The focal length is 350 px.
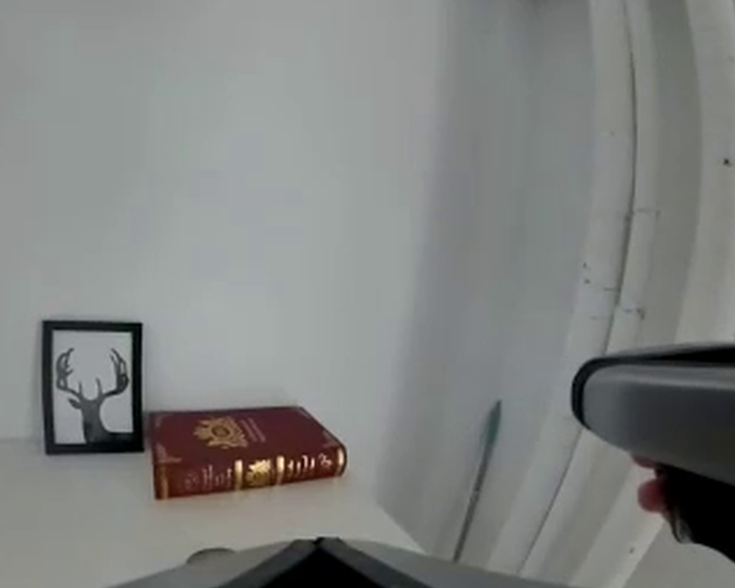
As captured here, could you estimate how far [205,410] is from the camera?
529 mm

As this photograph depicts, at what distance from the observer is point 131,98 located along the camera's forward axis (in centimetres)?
43.7

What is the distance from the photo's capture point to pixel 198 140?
499 mm

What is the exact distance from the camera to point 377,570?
0.243 feet

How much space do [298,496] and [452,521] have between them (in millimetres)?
770

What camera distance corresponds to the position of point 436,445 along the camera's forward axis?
0.846 metres

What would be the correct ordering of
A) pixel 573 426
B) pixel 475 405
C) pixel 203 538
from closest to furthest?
pixel 203 538
pixel 573 426
pixel 475 405

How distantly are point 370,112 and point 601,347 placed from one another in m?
0.578

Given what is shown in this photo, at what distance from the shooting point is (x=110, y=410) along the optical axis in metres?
0.416

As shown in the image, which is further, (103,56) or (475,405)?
(475,405)

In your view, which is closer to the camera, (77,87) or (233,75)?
(77,87)

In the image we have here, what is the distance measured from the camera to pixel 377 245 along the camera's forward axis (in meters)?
0.689

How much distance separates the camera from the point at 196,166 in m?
0.501

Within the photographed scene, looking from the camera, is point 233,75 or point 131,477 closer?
point 131,477

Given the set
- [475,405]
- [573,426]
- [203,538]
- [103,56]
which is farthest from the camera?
[475,405]

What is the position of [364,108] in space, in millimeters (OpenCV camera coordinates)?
(1, -352, 649)

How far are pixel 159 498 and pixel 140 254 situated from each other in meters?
0.355

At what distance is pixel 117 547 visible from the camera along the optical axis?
9.50 inches

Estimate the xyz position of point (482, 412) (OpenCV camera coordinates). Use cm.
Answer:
(32.7, 31.8, 93.1)

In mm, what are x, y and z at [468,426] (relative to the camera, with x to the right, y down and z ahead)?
(283, 350, 905)

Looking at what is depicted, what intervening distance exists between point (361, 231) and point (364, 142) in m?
0.167

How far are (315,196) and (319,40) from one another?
296 mm

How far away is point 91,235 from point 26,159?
0.156m
